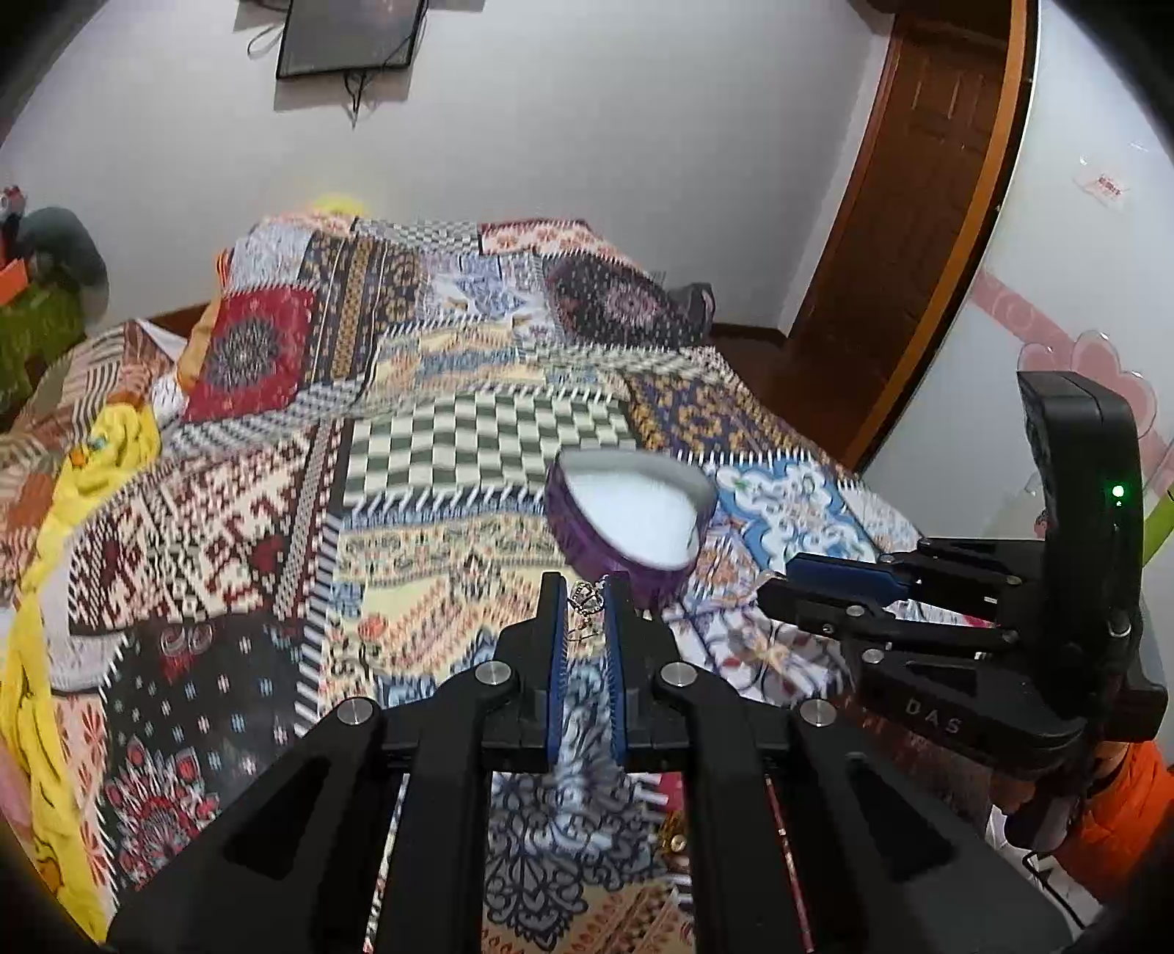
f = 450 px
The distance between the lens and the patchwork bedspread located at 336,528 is 0.23 m.
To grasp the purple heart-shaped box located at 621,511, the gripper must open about 0.09 m.
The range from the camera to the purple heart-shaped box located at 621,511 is 0.25 m.
